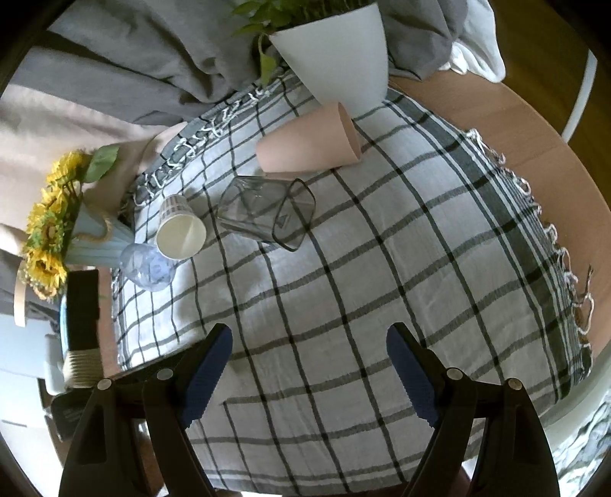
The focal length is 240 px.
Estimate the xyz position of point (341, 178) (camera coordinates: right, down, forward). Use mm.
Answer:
(37, -95, 255)

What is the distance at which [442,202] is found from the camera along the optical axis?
203mm

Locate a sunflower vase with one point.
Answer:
(69, 237)

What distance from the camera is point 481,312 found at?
0.164 meters

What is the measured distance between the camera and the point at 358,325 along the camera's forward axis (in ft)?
0.677

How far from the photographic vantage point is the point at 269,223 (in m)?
0.216

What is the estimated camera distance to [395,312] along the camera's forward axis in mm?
196

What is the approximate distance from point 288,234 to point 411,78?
1.050 ft

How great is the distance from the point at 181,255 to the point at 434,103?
16.70 inches

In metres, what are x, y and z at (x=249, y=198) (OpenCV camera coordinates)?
(-0.062, -0.067, 0.236)

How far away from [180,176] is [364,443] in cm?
51.4

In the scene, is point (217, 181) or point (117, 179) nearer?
point (217, 181)

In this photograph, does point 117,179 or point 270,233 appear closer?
point 270,233

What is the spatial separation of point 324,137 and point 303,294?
158 millimetres

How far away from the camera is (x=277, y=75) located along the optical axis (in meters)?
0.333

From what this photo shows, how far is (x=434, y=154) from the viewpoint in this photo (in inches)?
8.57

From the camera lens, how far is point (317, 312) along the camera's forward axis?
225mm

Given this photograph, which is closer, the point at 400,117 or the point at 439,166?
the point at 439,166

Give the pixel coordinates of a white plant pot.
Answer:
[335,57]
